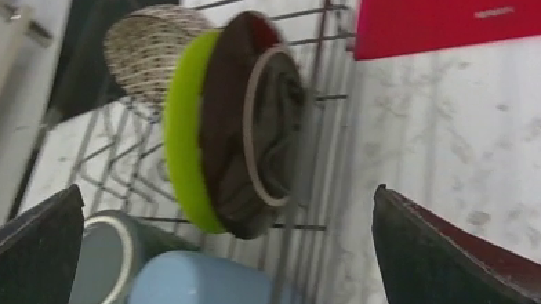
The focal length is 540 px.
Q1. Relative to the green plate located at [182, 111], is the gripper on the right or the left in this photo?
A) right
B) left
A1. A

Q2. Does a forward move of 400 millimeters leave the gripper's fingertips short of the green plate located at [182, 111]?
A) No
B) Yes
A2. A

